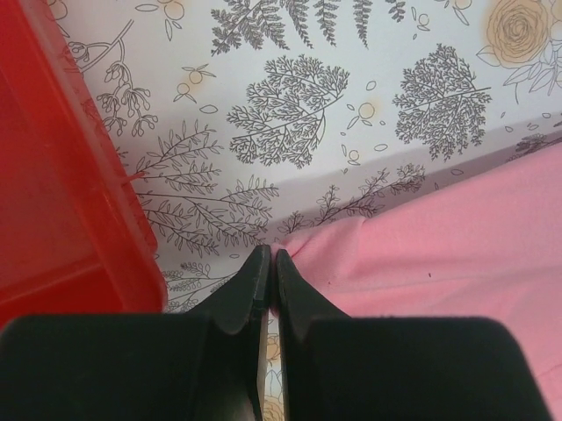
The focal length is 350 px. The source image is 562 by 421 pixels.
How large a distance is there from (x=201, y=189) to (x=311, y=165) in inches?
2.50

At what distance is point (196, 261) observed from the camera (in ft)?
0.661

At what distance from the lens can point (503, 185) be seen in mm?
193

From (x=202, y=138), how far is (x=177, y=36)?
0.172ft

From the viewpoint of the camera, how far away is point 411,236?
0.191 metres

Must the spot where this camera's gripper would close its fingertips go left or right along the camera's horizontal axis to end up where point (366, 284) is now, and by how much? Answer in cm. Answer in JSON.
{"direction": "right", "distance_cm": 5.3}

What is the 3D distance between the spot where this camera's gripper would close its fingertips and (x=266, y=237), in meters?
0.053

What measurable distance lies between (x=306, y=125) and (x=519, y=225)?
139 mm

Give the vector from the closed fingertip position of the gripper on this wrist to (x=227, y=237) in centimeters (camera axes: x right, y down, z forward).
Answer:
(-2.5, -0.4, 5.1)

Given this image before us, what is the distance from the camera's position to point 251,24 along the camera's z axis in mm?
178

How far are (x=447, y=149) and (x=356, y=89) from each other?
0.216 ft

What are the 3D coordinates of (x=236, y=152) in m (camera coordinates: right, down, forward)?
(-0.021, -0.034, 0.191)

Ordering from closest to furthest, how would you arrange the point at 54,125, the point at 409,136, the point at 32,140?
the point at 54,125
the point at 32,140
the point at 409,136

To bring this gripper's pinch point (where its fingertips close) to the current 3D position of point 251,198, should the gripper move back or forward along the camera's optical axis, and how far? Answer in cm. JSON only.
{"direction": "forward", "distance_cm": 4.8}

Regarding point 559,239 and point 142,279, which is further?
point 559,239

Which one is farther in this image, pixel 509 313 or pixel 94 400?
pixel 509 313

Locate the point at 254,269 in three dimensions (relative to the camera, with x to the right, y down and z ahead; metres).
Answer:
(-0.007, 0.019, 0.114)

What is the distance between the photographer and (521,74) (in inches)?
7.80

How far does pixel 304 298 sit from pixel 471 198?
0.488 ft

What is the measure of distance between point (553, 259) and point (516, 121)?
87mm

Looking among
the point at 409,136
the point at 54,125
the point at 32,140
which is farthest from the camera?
the point at 409,136

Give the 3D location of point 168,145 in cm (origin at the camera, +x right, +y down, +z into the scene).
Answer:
(-5.7, -3.7, 18.6)

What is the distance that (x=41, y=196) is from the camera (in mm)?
181

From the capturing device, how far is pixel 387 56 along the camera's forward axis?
188mm

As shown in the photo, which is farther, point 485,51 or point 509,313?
point 509,313

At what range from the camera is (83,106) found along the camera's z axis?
162 mm

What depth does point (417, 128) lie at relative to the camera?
19.8 centimetres
